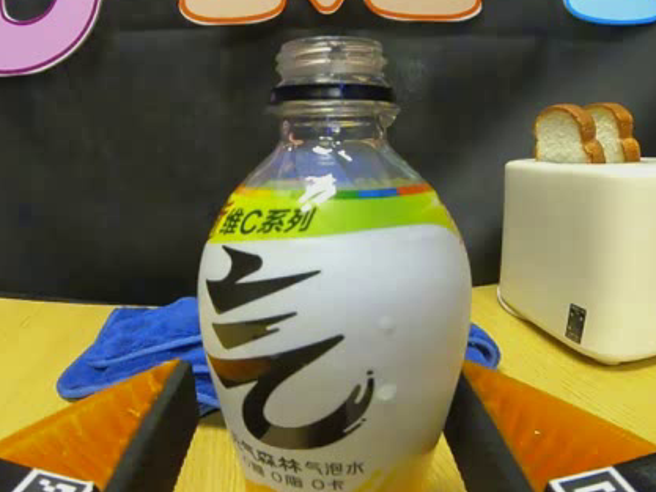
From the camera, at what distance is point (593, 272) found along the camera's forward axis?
1.147 feet

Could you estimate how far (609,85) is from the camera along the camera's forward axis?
0.58 m

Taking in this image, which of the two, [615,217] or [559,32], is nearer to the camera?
[615,217]

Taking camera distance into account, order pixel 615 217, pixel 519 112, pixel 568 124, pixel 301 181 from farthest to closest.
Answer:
pixel 519 112, pixel 568 124, pixel 615 217, pixel 301 181

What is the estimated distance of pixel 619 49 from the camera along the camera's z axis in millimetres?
569

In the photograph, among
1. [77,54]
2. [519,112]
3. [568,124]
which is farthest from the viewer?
[519,112]

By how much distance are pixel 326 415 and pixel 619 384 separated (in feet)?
1.02

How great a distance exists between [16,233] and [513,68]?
0.70m

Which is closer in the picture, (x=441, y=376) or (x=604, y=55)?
(x=441, y=376)

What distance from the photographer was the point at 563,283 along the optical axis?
0.39 m

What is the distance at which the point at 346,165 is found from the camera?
0.348 feet

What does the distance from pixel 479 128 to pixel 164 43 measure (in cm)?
41.0

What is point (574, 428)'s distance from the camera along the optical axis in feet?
0.35

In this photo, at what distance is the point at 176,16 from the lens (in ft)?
1.69

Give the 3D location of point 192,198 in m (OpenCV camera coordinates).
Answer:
(-0.163, -0.061, 0.590)

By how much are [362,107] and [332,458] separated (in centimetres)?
9.3

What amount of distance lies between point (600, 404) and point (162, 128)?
54.3 centimetres

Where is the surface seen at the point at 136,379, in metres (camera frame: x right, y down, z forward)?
(-0.055, 0.047, 0.137)

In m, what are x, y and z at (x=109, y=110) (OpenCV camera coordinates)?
(-0.266, -0.176, 0.546)

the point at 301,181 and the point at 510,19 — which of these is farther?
the point at 510,19

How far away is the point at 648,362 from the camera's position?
0.34 m

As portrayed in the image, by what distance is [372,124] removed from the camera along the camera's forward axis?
0.367ft

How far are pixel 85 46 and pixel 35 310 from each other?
36.0cm
